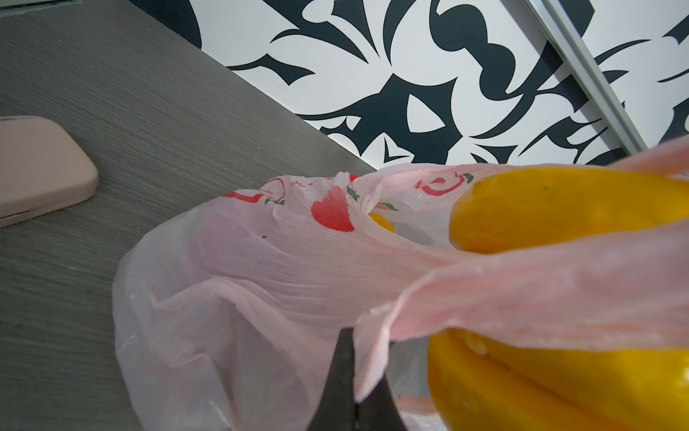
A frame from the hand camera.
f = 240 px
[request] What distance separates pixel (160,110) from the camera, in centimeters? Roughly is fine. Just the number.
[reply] 31
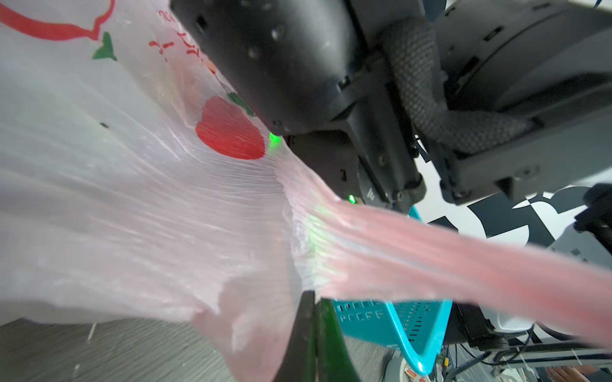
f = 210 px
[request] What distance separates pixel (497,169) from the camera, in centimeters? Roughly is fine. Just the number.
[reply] 8
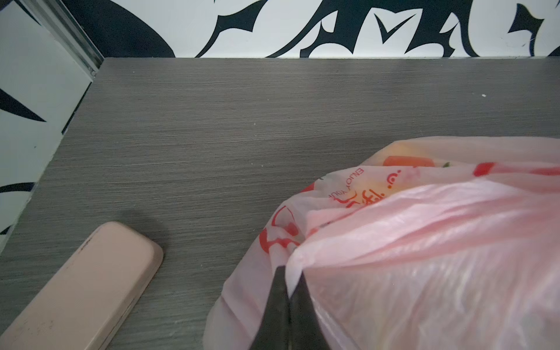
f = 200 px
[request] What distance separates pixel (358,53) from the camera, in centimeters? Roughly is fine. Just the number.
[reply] 44
